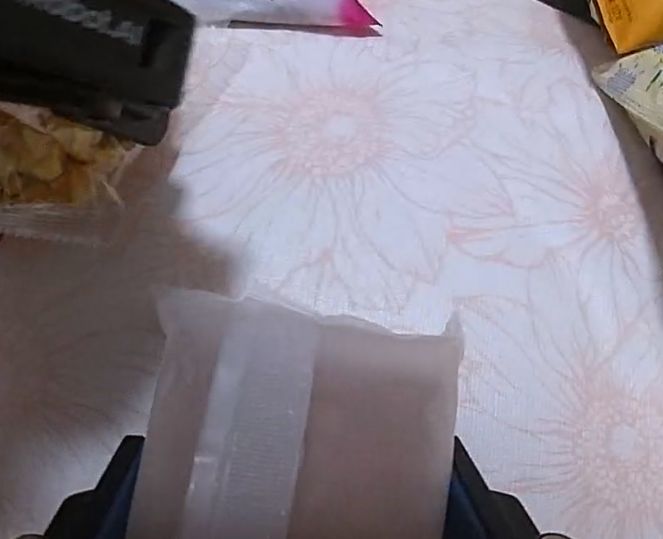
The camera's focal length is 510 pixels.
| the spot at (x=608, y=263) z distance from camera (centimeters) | 15.3 |
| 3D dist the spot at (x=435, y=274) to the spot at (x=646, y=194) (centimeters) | 10.0 |
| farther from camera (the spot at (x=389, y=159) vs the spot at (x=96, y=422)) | spot at (x=389, y=159) |
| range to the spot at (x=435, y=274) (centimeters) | 14.7 |
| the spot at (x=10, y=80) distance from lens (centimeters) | 6.5 |
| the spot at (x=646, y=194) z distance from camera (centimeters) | 16.8 |
